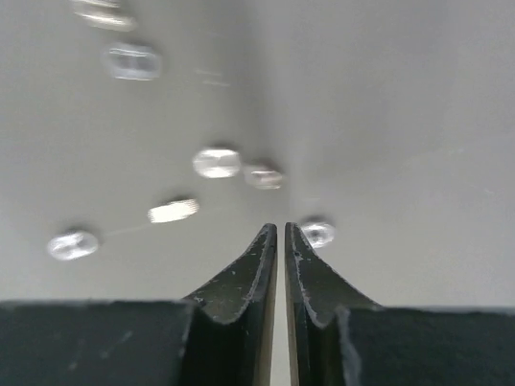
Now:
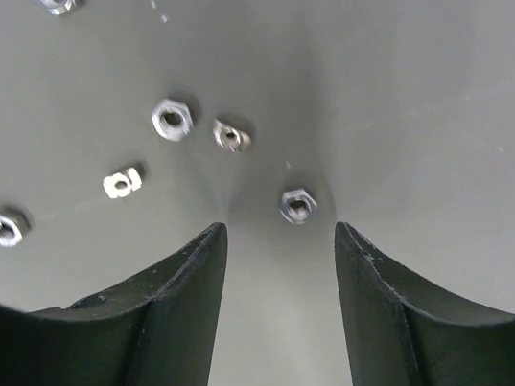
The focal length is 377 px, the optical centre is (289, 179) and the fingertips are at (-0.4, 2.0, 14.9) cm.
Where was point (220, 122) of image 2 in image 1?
[252, 165]
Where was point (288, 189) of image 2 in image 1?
[309, 220]
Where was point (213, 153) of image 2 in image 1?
[245, 189]
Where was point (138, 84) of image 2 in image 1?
[188, 134]
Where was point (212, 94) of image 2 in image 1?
[246, 143]
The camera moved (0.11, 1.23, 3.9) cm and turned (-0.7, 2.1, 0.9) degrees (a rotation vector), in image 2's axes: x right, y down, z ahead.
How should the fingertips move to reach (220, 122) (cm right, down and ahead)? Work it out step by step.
Match in image 1: (252, 165)
Lens distortion: small
With the camera's turn undone = (252, 165) rotated by (0.7, -2.1, -0.9) degrees = (238, 161)
Shift in y = 161 − 122 = 39 px
Pixels from centre = 161 − 179 = -18 px
Depth = (focal length × move down − pixels from centre × move ahead) / shift = (377 × 1.23 − (-18) × 3.9) / 39 = (463.71 − (-70.2)) / 39 = 533.91 / 39 = 13.7 cm
Right of the camera = (x − centre x) × depth / focal length = (220 − 289) × 13.7 / 377 = -2.5 cm
Down from the camera = (y − centre y) × depth / focal length = (122 − 179) × 13.7 / 377 = -2.1 cm
From the fingertips = (right, down, depth) − fingertips = (-2.5, -2.1, 13.7) − (-0.4, 2.0, 14.9) = (-2.1, -4.1, -1.2) cm
Between the fingers? no
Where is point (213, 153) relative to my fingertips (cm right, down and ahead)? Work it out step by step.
Match in image 1: (245, 189)
Lens distortion: small
With the camera's turn undone = (245, 189) rotated by (0.7, -2.1, -0.9) degrees = (231, 185)
Shift in y = 185 − 153 = 32 px
Pixels from centre = 185 − 179 = 6 px
Depth = (focal length × move down − pixels from centre × move ahead) / shift = (377 × 1.23 − 6 × 3.9) / 32 = (463.71 − 23.4) / 32 = 440.31 / 32 = 13.8 cm
Right of the camera = (x − centre x) × depth / focal length = (213 − 289) × 13.8 / 377 = -2.8 cm
Down from the camera = (y − centre y) × depth / focal length = (153 − 179) × 13.8 / 377 = -1.0 cm
From the fingertips = (right, down, depth) − fingertips = (-2.8, -1.0, 13.8) − (-0.4, 2.0, 14.9) = (-2.4, -3.0, -1.1) cm
Between the fingers? no
